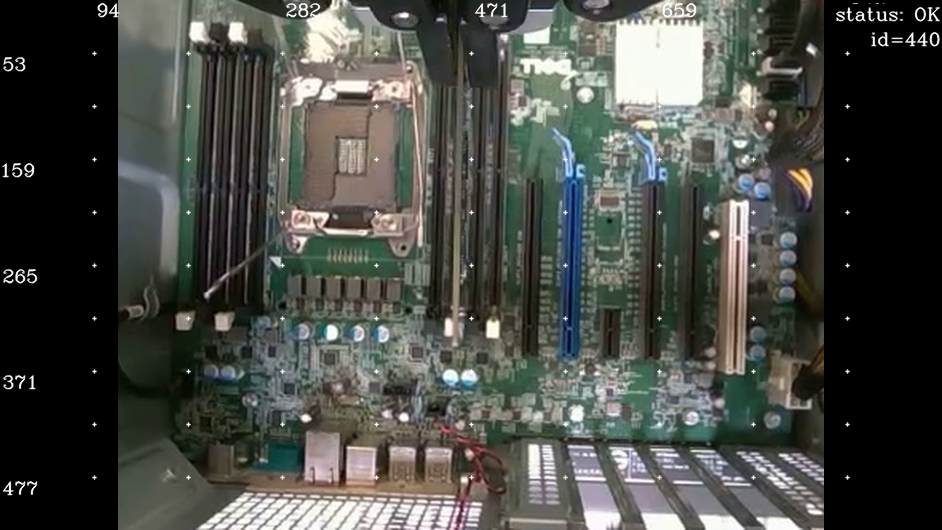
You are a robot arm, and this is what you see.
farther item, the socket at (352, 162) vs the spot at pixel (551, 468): socket at (352, 162)
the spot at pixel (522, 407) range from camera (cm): 32.5
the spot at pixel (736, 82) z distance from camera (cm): 31.7
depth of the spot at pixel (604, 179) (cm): 32.3
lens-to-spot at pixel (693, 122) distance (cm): 31.9
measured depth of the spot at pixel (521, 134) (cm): 32.7
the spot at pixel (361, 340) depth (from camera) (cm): 33.3
